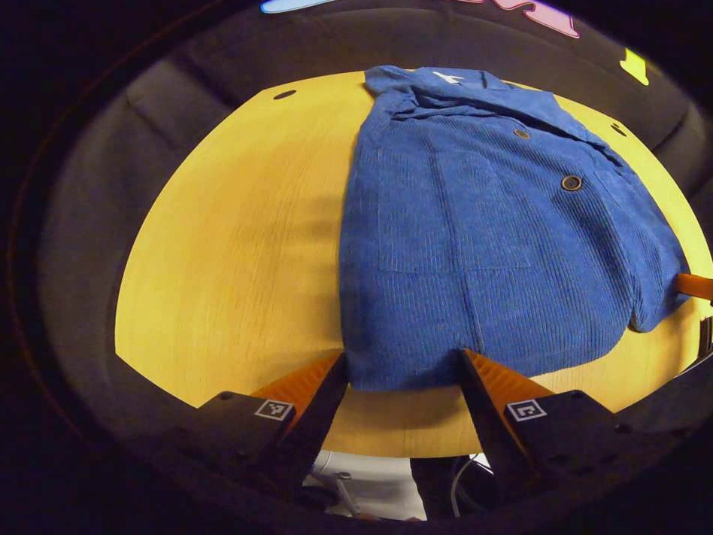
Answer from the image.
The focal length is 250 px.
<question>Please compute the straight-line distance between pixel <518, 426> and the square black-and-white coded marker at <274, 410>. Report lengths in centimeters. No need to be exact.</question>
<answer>9 centimeters</answer>
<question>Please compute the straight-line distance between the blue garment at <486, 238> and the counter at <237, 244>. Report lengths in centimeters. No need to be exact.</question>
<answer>23 centimeters</answer>
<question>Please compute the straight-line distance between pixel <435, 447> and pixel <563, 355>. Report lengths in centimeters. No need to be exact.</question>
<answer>13 centimeters</answer>
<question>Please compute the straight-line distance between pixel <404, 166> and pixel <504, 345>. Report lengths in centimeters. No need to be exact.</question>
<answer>20 centimeters</answer>
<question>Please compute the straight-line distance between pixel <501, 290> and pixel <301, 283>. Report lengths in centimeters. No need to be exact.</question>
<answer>15 centimeters</answer>
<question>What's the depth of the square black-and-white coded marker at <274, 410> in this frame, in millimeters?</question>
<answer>78 millimeters</answer>
